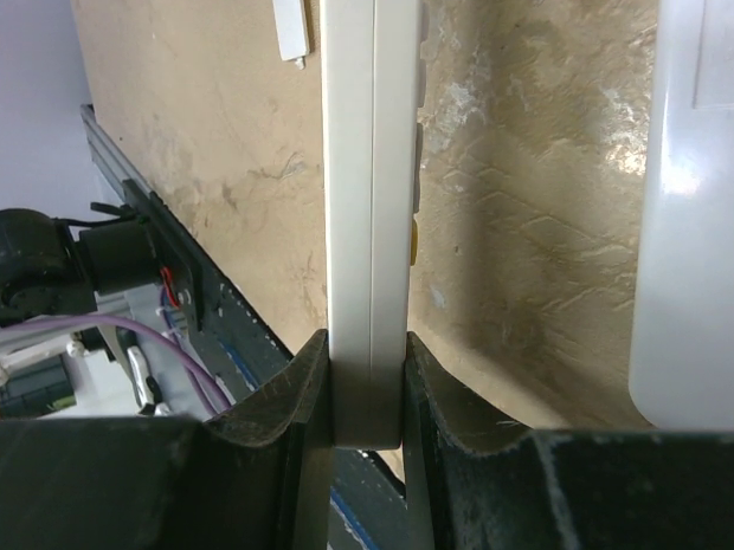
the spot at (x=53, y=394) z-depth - 261.8 centimetres
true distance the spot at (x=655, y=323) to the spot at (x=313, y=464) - 7.4 centimetres
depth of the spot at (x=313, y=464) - 9.4 centimetres
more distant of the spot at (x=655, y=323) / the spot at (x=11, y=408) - The spot at (x=11, y=408)
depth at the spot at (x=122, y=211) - 47.4 centimetres
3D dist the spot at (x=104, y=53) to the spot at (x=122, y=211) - 15.2 centimetres
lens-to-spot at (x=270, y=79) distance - 21.7 centimetres
